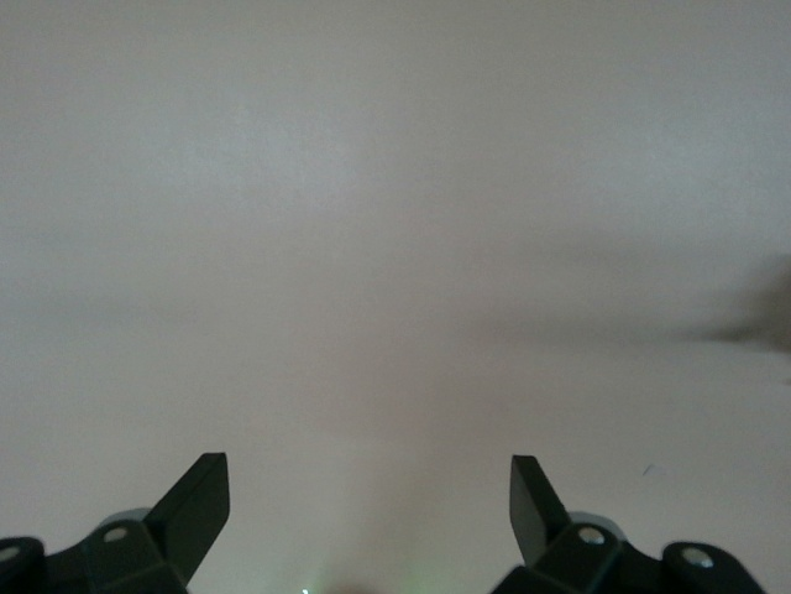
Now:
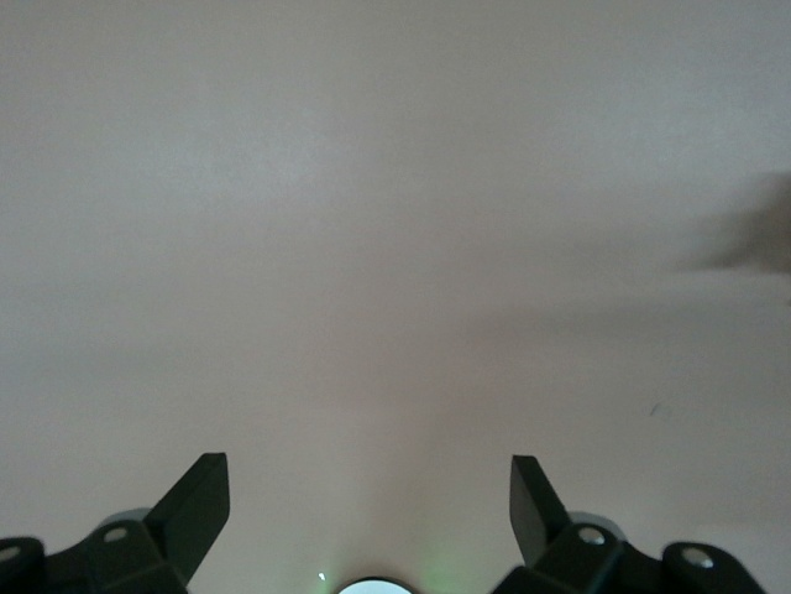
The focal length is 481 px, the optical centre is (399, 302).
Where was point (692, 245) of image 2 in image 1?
[703, 316]
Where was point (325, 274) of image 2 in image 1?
[342, 303]
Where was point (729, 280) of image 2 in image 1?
[736, 353]
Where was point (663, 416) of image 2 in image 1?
[655, 476]
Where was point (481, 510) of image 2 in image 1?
[467, 545]
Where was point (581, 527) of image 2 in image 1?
on the gripper
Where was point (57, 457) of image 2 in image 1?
[62, 448]
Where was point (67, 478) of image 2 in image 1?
[69, 469]
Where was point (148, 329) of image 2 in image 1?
[164, 336]
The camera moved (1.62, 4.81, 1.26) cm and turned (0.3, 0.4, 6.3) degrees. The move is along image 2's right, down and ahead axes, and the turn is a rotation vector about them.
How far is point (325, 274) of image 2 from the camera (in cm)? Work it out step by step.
Match in image 1: (342, 303)
Lens distortion: small
With the camera's turn undone = (342, 303) rotated by (-0.3, -0.4, -6.3) degrees = (339, 312)
Disparity in y = 312 - 274 = 38 px
Pixels from centre = 312 - 302 = 10 px
Depth = (focal length * move down - pixels from centre * move ahead) / disparity = (481 * 4.81 - 10 * 1.26) / 38 = (2313.61 - 12.6) / 38 = 2301.01 / 38 = 60.6 cm
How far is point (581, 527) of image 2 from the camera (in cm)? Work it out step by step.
Match in image 1: it moves with the camera, so can't triangulate
Depth ~ 10.9 cm
